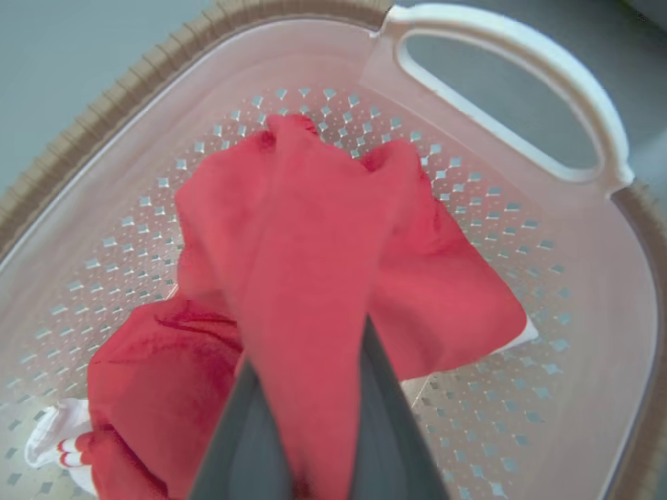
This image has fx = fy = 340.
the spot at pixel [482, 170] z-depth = 17 centimetres
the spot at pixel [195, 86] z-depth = 14 centimetres
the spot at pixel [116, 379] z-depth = 17 centimetres
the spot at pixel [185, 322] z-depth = 19 centimetres
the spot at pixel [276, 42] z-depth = 14 centimetres
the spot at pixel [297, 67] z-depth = 15 centimetres
